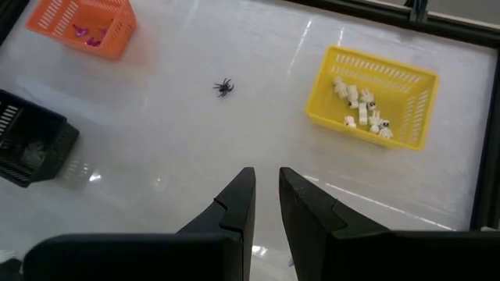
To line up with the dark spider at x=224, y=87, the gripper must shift left.
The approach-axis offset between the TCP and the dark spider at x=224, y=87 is 32.8cm.
